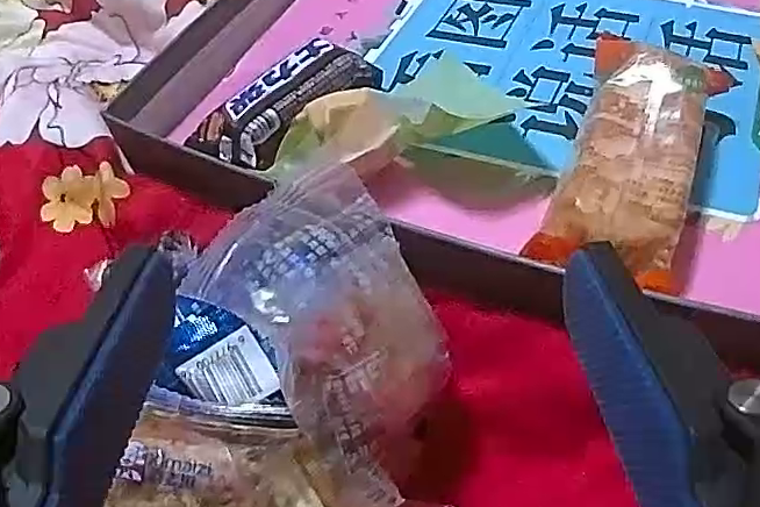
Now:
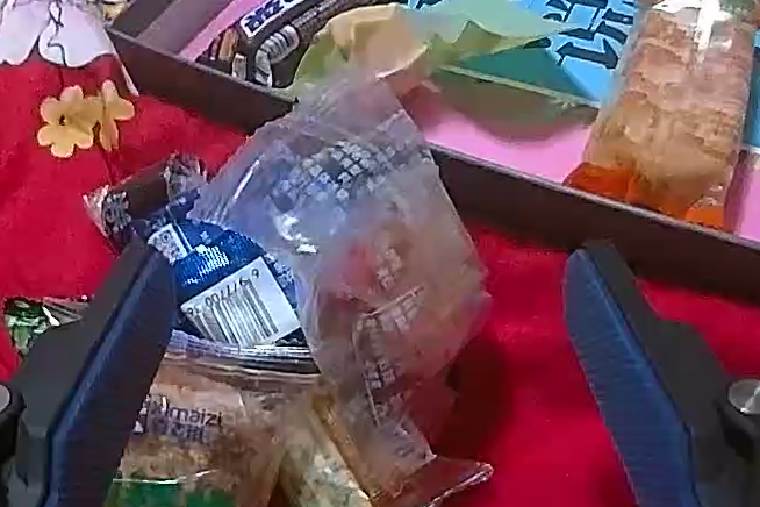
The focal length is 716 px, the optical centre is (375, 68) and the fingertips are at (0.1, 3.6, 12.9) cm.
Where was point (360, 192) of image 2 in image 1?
[326, 270]
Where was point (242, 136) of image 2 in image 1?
[226, 216]
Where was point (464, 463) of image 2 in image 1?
[432, 506]
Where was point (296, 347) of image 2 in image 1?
[278, 405]
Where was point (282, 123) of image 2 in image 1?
[259, 208]
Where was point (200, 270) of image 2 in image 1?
[191, 337]
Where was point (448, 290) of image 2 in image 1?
[408, 353]
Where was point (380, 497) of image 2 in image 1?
out of view
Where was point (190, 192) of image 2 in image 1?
[180, 267]
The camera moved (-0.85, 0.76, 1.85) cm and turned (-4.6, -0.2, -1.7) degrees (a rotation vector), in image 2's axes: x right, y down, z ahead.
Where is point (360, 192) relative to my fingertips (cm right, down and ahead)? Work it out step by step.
Match in image 1: (326, 270)
Lens distortion: small
With the camera's turn undone = (326, 270) rotated by (4.6, 0.2, 1.7) degrees = (324, 208)
Shift in x = 324 − 360 = -36 px
Pixels from centre = 324 − 375 = -51 px
Depth = (focal length × move right − pixels from centre × move ahead) / shift = (716 × (-0.85) − (-51) × 1.85) / (-36) = (-608.6 − (-94.35)) / (-36) = -514.25 / (-36) = 14.3 cm
Right of the camera = (x − centre x) × depth / focal length = (360 − 375) × 14.3 / 716 = -0.3 cm
Down from the camera = (y − centre y) × depth / focal length = (192 − 68) × 14.3 / 716 = 2.5 cm
From the fingertips = (right, down, depth) − fingertips = (-0.3, 2.5, 14.3) − (0.1, 3.6, 12.9) = (-0.4, -1.1, 1.4) cm
Between the fingers? no
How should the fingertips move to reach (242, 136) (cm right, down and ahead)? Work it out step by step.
Match in image 1: (226, 216)
Lens distortion: too large to triangulate
Estimated depth ≈ 22.4 cm
Right of the camera = (x − centre x) × depth / focal length = (242 − 375) × 22.4 / 716 = -4.2 cm
Down from the camera = (y − centre y) × depth / focal length = (136 − 68) × 22.4 / 716 = 2.1 cm
From the fingertips = (right, down, depth) − fingertips = (-4.2, 2.1, 22.4) − (0.1, 3.6, 12.9) = (-4.3, -1.5, 9.5) cm
Between the fingers? no
